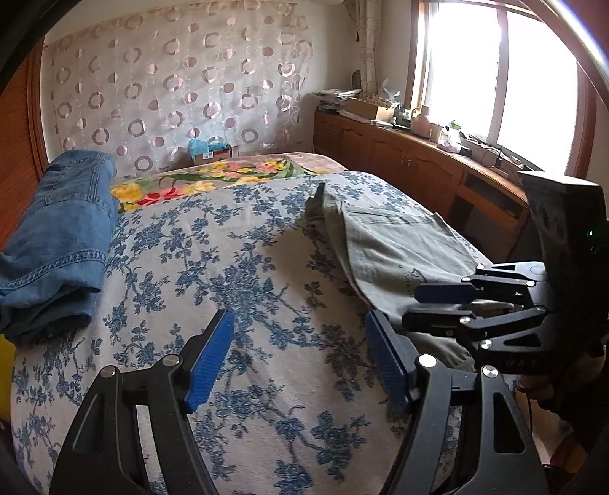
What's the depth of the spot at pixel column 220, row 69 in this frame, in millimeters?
1310 millimeters

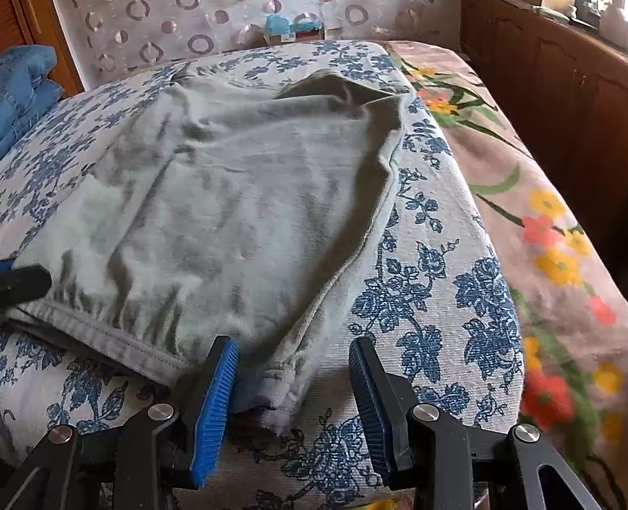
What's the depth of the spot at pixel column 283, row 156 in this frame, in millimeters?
196 millimeters

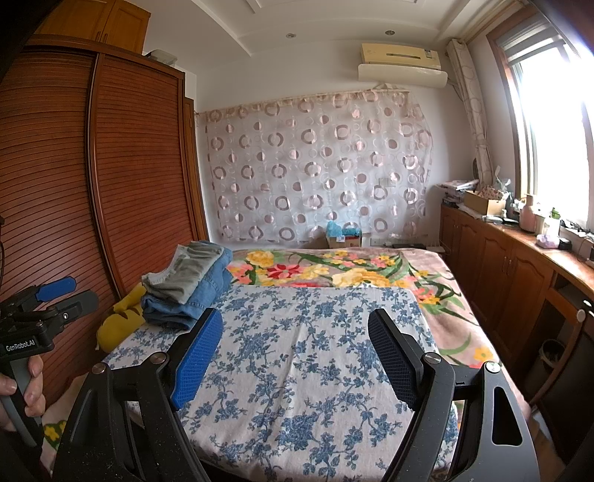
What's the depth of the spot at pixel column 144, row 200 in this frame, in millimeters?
988 millimeters

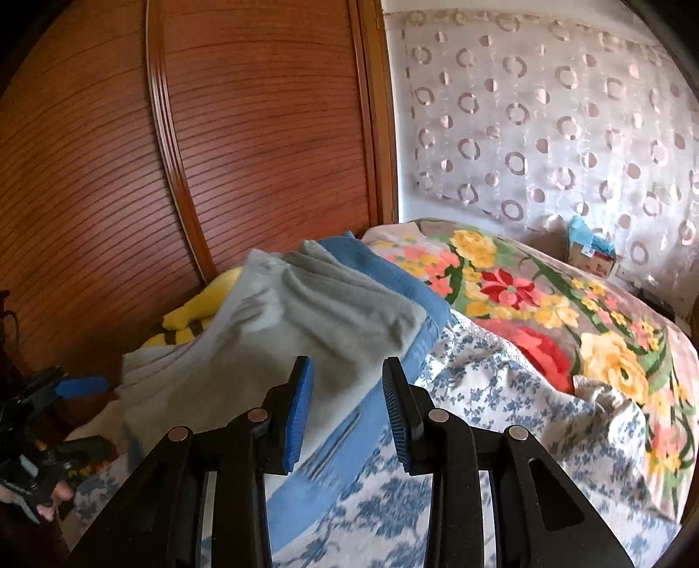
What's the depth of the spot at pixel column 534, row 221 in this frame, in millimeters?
1337 millimeters

